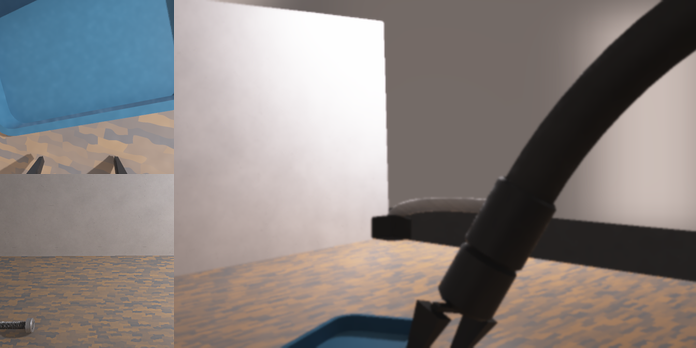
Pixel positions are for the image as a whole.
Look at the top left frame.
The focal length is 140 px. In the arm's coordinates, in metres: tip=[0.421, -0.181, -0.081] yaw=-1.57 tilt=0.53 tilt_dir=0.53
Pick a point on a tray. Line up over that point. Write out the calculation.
Tray: at (98, 56)
Spot straight below the gripper: (83, 152)
Error right in the image ≈ 0.013 m
Error up in the image ≈ 0.092 m
Image right, in the arm's axes = (cos(yaw), sin(yaw)) = (cos(-1.57), sin(-1.57)) = (0.001, -1.000)
Image up, in the arm's axes = (-sin(yaw), cos(yaw)) = (1.000, 0.001)
Move = error right × image right + error up × image up = 0.013 × (0.001, -1.000) + 0.092 × (1.000, 0.001) = (0.092, -0.013) m
Target = tip + move = (0.421, -0.181) + (0.092, -0.013) = (0.513, -0.194) m
Length of the move = √(0.092² + (-0.013)²) = 0.093 m
Lined up already (within 0.02 m)? 0.093 ≥ 0.02, so no
